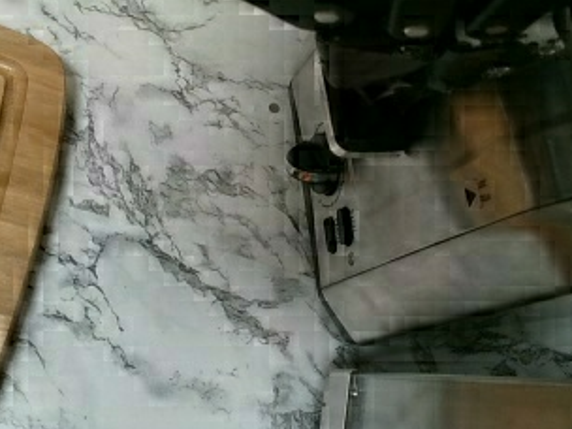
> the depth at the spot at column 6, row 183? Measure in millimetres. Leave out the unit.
248
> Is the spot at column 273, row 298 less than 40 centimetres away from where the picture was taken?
yep
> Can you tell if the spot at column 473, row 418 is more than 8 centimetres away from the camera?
yep
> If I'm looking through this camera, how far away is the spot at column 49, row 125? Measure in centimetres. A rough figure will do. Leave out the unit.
26
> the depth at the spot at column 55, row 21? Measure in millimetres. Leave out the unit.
292
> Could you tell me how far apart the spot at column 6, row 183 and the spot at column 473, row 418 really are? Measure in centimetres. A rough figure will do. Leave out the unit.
20
